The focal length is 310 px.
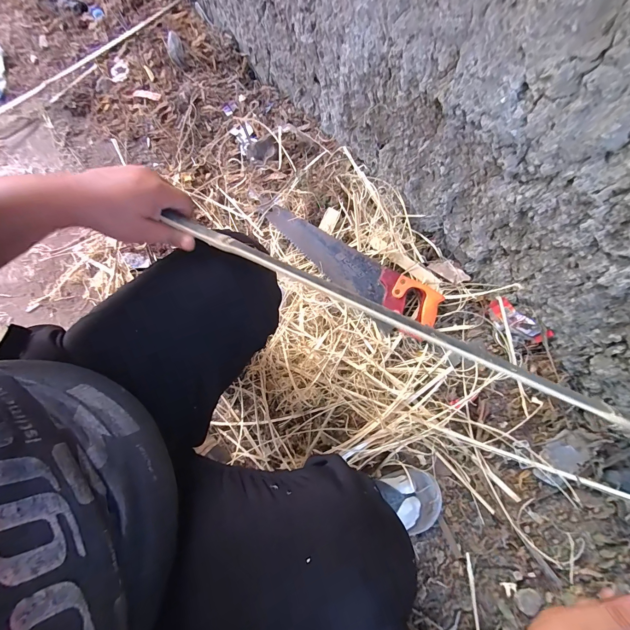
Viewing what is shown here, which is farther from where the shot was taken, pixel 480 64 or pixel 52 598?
pixel 480 64

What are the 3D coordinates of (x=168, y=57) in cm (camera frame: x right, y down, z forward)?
(-47.8, -84.1, 100.9)

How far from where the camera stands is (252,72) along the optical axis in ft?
3.43

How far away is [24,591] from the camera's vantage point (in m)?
0.17

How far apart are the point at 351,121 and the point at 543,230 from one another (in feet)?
1.63

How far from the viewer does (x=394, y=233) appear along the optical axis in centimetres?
72.8

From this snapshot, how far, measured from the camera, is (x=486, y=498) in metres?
0.63

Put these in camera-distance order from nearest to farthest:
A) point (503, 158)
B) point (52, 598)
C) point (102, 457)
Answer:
point (52, 598), point (102, 457), point (503, 158)

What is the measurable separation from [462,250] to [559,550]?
61.6 centimetres

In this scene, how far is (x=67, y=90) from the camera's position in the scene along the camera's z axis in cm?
105.4

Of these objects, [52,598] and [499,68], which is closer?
[52,598]

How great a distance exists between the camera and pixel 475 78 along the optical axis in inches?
18.05

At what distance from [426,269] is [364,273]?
0.14 meters

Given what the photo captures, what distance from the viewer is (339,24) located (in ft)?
2.00

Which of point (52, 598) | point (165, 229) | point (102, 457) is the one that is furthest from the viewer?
point (165, 229)

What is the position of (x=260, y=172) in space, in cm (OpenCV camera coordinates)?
(-14.8, -38.9, 84.1)

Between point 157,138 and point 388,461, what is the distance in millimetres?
1130

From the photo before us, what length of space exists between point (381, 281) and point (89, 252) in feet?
2.68

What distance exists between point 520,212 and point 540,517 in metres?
0.58

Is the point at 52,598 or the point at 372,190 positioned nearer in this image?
the point at 52,598

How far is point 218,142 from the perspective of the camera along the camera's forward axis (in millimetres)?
938

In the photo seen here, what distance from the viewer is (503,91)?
43.7 centimetres

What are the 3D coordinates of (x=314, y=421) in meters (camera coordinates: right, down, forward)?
(-0.001, 0.249, 0.719)
